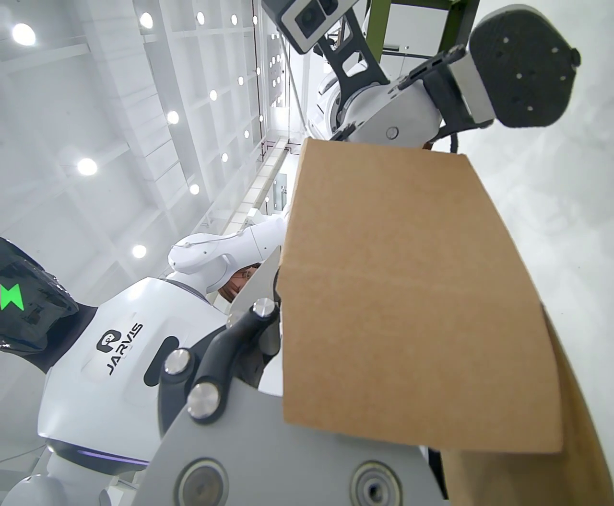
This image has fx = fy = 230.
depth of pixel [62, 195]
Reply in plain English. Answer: The camera depth at pixel [62, 195] is 2.81 m.
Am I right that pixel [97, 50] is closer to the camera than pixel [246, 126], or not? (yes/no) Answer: Yes
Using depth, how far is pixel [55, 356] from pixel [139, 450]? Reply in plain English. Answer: As the crow flies, pixel [55, 356] to pixel [139, 450] is 0.22 m.
